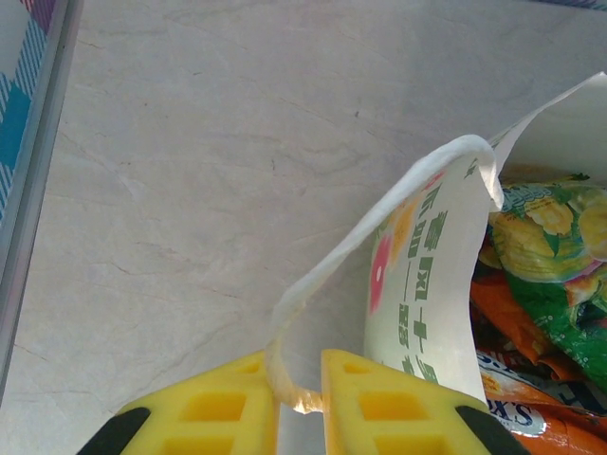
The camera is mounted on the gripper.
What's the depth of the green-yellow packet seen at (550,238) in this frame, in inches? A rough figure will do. About 7 inches.
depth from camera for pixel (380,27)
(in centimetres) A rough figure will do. About 45 centimetres.
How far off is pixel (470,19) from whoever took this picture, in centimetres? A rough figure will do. About 47 centimetres.
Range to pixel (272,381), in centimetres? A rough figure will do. About 7 centimetres.
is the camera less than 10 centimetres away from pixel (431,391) Yes.
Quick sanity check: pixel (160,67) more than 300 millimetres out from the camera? Yes.
